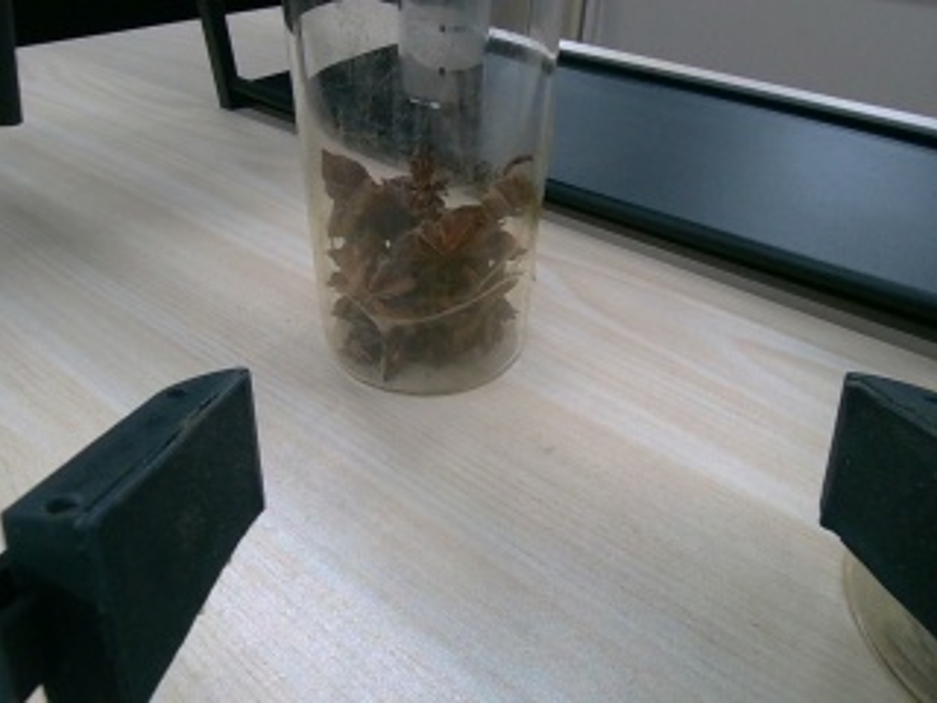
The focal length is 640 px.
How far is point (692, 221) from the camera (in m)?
0.250
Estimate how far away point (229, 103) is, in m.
0.368
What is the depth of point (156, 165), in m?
0.303
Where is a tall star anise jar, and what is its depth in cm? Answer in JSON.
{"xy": [423, 74], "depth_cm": 13.7}
